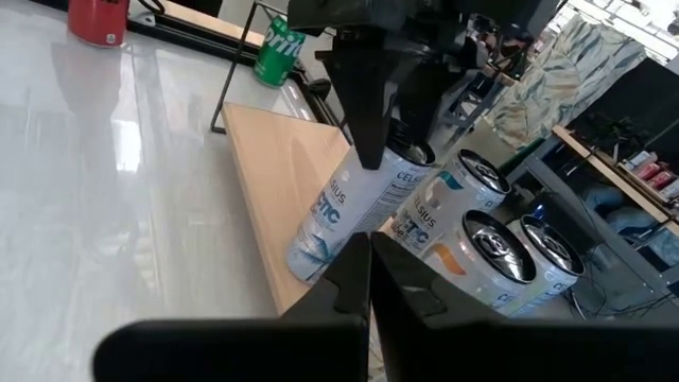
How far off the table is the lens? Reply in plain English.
The lens's height over the table is 29.4 cm.
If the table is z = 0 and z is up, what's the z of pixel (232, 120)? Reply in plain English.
Pixel (232, 120) is 4.5 cm above the table.
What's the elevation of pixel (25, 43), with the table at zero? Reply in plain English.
Pixel (25, 43) is 0.0 cm above the table.
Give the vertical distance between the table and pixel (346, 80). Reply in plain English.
Pixel (346, 80) is 22.2 cm above the table.
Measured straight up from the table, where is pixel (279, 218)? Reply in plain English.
Relative to the table, the height of pixel (279, 218) is 4.2 cm.
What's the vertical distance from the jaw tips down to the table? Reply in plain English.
To bring its tips level with the table, the hand must descend 22.5 cm.
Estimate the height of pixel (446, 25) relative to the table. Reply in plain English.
Pixel (446, 25) is 27.6 cm above the table.
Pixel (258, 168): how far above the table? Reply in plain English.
Measured up from the table, pixel (258, 168) is at 4.3 cm.
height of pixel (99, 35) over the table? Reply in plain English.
Measured up from the table, pixel (99, 35) is at 2.1 cm.
